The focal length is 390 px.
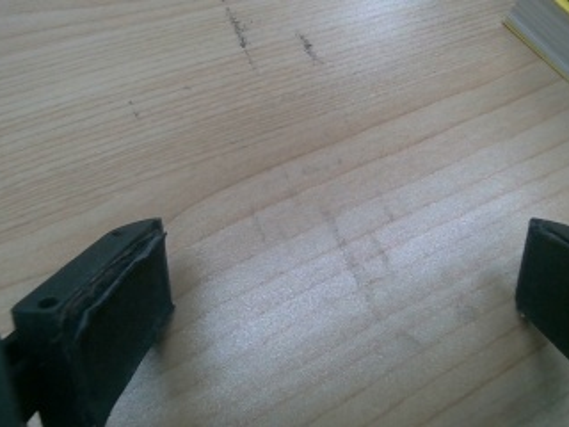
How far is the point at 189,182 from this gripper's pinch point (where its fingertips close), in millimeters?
46

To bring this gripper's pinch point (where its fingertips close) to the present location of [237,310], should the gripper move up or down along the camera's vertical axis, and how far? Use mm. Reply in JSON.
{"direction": "down", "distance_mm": 18}

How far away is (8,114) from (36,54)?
1.08 inches

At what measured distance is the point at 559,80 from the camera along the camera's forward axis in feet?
0.414

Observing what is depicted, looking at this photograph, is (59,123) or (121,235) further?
(59,123)

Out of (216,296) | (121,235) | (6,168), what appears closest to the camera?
(121,235)

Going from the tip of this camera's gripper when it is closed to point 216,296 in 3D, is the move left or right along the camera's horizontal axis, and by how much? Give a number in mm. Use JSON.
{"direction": "left", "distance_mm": 33}

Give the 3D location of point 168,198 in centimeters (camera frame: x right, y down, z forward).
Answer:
(-3.4, -0.4, 11.3)

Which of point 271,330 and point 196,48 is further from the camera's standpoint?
point 196,48

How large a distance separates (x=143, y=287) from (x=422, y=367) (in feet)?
0.217

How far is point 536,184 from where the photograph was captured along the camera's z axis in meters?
0.110

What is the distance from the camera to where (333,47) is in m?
0.137

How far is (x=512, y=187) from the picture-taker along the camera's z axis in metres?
0.110

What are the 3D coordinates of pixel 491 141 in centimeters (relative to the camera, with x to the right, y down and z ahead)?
(6.5, -2.2, 11.7)

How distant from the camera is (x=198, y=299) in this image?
100 millimetres

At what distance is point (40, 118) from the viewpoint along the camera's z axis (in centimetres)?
12.8

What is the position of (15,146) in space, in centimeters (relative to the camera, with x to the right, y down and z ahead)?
(-8.5, -2.1, 12.4)

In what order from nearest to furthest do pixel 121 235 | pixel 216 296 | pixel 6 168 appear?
pixel 121 235 < pixel 216 296 < pixel 6 168

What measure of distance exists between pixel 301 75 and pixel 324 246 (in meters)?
0.062

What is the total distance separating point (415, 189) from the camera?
11.1 centimetres

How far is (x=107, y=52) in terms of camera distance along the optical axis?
140 millimetres

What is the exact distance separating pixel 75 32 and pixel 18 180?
63mm

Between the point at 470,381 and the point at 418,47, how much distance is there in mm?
110

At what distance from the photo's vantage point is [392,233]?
10.5cm

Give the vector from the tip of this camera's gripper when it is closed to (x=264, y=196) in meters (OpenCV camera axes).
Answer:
(-0.021, -0.011, 0.000)

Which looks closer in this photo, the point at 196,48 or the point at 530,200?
the point at 530,200

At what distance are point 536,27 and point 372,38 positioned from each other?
55 millimetres
